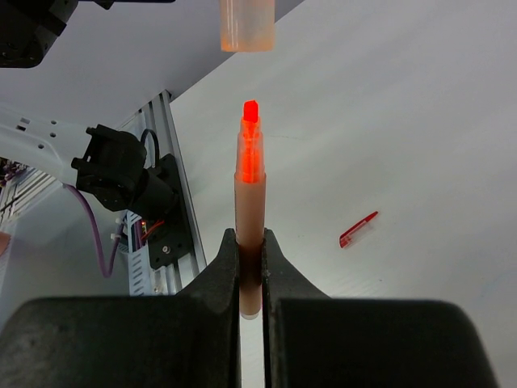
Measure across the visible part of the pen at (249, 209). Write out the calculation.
Actual size: about 1.0 cm
Edges: (235, 209), (264, 209)
Size in pixels = 264 - 235 = 29 px
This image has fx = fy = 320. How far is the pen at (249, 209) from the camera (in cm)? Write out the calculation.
Depth = focal length * actual size / size in pixels = 320 * 1.0 / 29 = 11.0 cm
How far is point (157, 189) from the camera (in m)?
0.442
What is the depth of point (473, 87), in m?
0.336
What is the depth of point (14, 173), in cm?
87.3
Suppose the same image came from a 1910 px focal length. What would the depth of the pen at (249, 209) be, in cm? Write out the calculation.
Depth = focal length * actual size / size in pixels = 1910 * 1.0 / 29 = 65.9 cm
